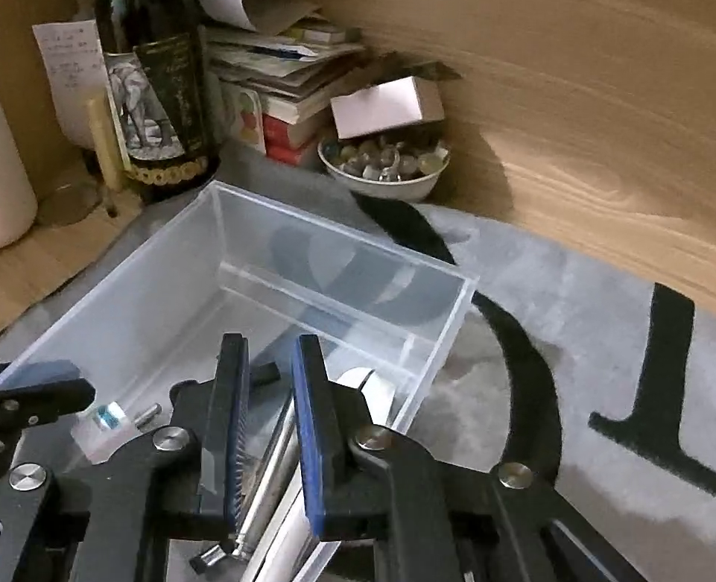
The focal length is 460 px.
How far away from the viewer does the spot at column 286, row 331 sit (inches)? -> About 11.2 inches.
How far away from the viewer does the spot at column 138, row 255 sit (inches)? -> About 8.7 inches.
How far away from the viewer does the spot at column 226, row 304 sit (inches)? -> About 11.7 inches.
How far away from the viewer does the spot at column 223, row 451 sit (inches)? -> About 3.1 inches.
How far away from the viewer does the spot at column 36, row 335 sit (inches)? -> About 10.4 inches.
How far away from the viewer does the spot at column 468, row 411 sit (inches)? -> About 10.1 inches.
